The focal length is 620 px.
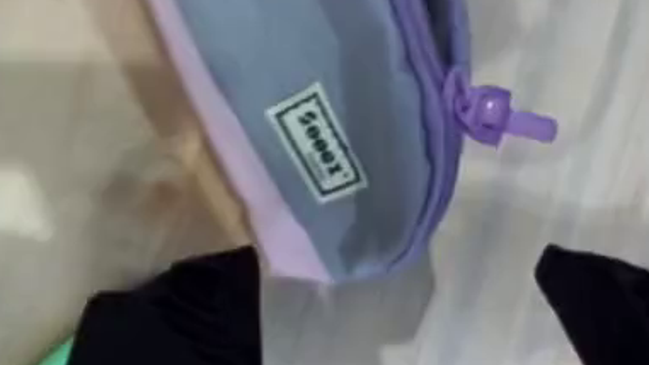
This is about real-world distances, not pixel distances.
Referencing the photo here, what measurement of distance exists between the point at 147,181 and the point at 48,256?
0.05 metres

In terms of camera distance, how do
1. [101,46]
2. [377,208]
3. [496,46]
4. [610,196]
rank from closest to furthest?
[377,208], [101,46], [496,46], [610,196]

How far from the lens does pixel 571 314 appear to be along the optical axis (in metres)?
0.20

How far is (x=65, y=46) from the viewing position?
0.22m

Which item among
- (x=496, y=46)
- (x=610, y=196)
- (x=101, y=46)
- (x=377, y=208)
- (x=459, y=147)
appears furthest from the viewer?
(x=610, y=196)

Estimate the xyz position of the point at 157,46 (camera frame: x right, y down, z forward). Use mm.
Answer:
(-65, -53, 241)

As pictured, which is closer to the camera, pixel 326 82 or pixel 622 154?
pixel 326 82

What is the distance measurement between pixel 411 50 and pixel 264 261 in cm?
12.0

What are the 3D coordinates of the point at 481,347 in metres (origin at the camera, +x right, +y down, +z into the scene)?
(0.078, 0.083, 0.318)

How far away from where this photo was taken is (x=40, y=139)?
0.22m

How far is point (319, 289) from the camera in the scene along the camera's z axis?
0.28m

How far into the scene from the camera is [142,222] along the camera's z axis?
9.36 inches

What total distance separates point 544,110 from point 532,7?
0.05m

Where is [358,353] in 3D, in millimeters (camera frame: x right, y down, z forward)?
(15, 79, 284)

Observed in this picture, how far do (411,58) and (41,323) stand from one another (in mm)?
161

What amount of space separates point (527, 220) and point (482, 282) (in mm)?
42

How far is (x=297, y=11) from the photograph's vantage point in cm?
18.8

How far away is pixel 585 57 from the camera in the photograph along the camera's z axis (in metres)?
0.35

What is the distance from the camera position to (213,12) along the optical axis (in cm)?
19.9

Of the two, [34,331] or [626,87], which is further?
[626,87]

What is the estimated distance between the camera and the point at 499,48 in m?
0.33

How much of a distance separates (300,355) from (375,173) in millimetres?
108

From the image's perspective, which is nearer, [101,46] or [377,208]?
[377,208]
